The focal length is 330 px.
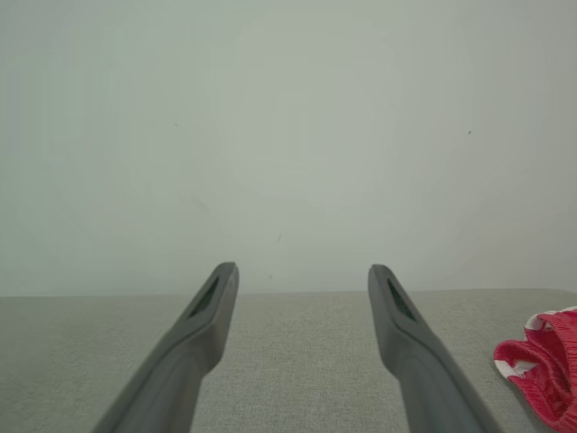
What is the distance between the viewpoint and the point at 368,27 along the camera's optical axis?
2.010ft

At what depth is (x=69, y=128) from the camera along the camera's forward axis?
729mm

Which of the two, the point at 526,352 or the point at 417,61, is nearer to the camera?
the point at 526,352

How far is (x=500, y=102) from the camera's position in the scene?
0.606 meters

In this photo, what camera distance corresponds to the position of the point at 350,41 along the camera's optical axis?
2.040ft

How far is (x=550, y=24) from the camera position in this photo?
56.9 centimetres

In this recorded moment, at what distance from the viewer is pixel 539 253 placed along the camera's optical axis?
65.4 centimetres

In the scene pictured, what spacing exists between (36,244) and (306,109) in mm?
698

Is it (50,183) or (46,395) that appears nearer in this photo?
(46,395)

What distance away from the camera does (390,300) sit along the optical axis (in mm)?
89

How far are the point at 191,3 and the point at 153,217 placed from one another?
41.7 cm

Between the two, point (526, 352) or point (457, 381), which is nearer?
point (457, 381)

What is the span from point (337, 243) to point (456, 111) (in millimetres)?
337

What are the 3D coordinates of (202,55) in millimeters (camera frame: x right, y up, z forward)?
(-158, 298, 662)

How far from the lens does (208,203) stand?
28.52 inches

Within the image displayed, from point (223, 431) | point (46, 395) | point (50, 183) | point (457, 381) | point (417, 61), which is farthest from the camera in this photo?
point (50, 183)

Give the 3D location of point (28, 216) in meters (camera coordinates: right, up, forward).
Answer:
(-0.597, 0.000, 0.792)

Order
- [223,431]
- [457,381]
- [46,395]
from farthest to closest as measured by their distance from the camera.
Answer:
[46,395], [223,431], [457,381]

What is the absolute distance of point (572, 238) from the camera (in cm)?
63.9

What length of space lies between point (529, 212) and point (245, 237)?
0.585m

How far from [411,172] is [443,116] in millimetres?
115

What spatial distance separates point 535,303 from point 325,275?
41.3 cm

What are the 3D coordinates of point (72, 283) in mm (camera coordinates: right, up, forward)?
(-523, -162, 819)
